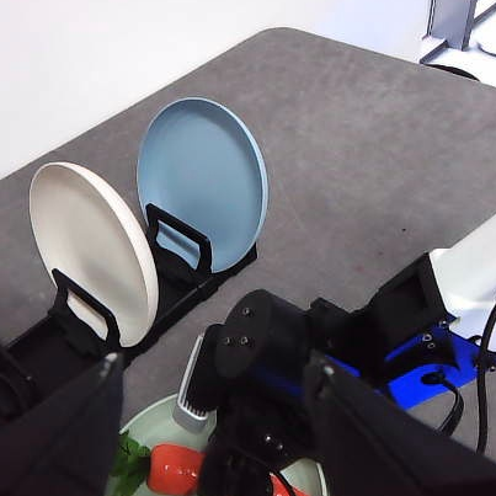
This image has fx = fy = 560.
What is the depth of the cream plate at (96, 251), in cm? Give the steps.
Real span ≈ 19.5 cm
Opposite edges: (51, 163), (140, 341)
Span in pixels = √((140 − 51)² + (341 − 163)²) = 199 px
Depth = focal length × real span ÷ span in pixels = 560 × 19.5 ÷ 199 = 54.9 cm
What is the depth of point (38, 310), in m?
0.675
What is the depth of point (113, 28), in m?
0.898
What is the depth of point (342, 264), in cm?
67.0
